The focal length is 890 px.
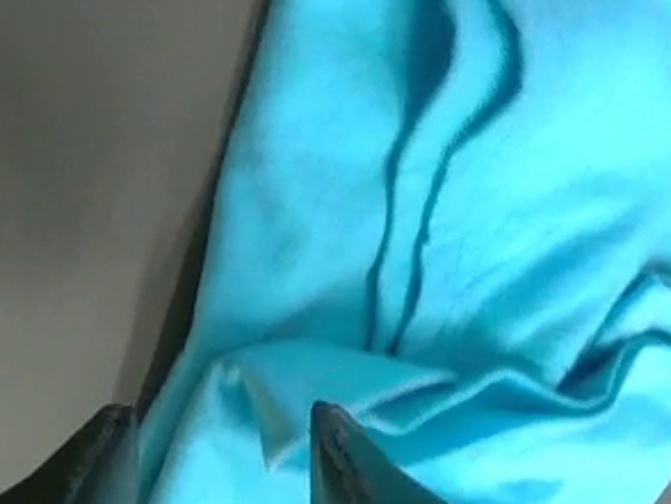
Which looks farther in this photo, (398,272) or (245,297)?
(398,272)

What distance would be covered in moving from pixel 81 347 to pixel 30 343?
1.1 centimetres

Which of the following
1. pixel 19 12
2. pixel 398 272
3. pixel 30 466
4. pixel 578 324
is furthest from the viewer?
pixel 578 324

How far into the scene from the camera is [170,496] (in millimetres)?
193

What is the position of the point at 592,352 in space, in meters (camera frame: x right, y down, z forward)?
(0.070, 0.028, 0.255)

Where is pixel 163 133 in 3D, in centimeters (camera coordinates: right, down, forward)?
(-3.2, -2.2, 16.1)

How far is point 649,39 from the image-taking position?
20.9 cm

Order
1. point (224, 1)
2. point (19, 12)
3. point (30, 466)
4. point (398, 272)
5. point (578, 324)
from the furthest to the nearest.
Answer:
point (578, 324)
point (398, 272)
point (30, 466)
point (224, 1)
point (19, 12)

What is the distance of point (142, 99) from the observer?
0.156 m

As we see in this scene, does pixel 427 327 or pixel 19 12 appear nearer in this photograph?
pixel 19 12

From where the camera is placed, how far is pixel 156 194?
0.167 m

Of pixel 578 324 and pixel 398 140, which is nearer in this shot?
pixel 398 140

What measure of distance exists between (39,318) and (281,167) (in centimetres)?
5.5

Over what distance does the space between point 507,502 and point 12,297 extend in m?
0.182

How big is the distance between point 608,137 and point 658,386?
0.357 feet

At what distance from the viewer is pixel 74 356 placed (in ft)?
0.566

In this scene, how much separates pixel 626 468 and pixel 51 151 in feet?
0.773

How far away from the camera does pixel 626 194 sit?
0.238m

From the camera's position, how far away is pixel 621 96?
212 mm

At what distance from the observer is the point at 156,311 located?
18.0cm

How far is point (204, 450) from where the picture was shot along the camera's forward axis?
19.2 cm

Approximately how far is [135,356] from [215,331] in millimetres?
18

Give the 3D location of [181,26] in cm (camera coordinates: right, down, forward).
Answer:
(-2.7, -3.9, 15.4)
